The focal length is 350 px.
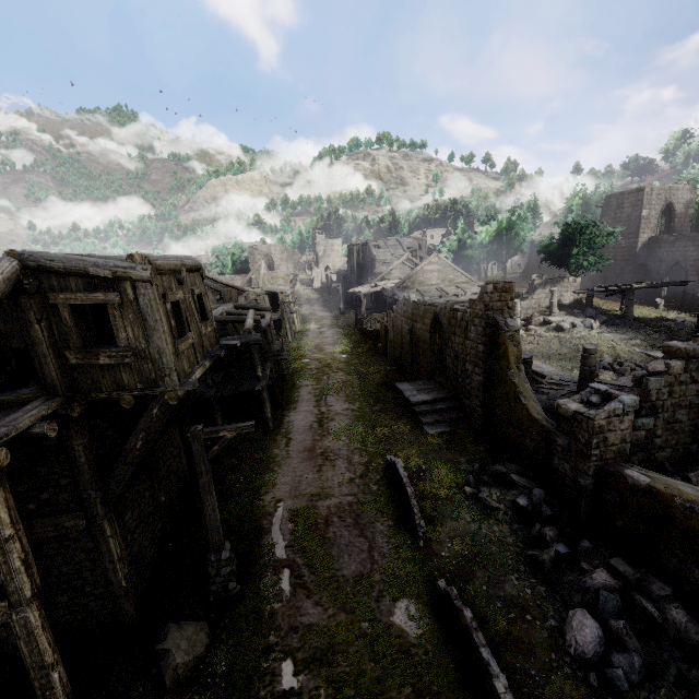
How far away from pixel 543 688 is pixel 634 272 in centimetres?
3827

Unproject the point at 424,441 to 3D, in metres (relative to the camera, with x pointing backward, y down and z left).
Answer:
(-15.63, 4.13, -3.35)

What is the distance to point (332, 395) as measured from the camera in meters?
21.1

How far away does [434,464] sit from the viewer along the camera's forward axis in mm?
13914

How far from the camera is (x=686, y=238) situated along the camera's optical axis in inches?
1188

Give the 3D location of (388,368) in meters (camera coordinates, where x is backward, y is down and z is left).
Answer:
(-22.16, 1.21, -2.46)

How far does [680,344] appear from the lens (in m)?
10.4

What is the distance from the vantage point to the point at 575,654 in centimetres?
772

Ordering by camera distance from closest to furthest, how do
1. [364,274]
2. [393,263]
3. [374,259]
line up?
[393,263], [374,259], [364,274]

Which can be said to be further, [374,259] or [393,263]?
[374,259]

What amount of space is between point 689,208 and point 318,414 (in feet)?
134

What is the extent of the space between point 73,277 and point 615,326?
3262cm

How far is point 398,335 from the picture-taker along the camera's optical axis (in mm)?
26469

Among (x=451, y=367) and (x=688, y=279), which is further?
(x=688, y=279)

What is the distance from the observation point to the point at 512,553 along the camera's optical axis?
10.2 meters

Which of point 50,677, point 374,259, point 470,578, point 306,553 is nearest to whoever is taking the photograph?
point 50,677

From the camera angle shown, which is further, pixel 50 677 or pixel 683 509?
pixel 683 509

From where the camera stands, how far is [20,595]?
5.98 meters

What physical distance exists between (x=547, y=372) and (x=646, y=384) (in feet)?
31.5

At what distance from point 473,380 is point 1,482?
1515 cm

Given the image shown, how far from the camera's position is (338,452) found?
1513cm

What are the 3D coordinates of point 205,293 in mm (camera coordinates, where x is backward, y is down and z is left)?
(-11914, -1917, 4896)

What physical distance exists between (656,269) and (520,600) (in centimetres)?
3689
